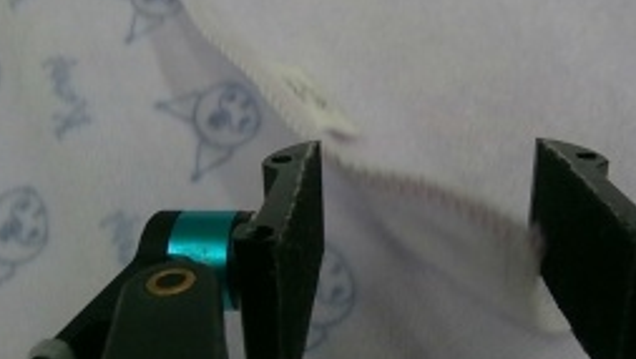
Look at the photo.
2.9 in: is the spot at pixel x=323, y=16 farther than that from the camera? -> yes
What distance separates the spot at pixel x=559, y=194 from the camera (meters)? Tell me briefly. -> The spot at pixel x=559, y=194 is at a depth of 0.089 m.
